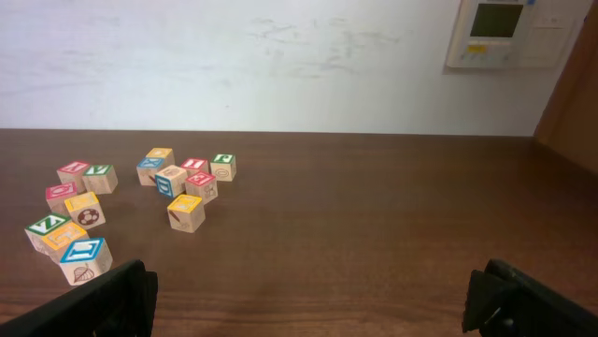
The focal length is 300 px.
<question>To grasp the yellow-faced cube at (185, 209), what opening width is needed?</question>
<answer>3.9 centimetres.</answer>
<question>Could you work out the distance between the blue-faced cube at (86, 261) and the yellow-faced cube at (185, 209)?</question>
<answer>10.5 centimetres.</answer>
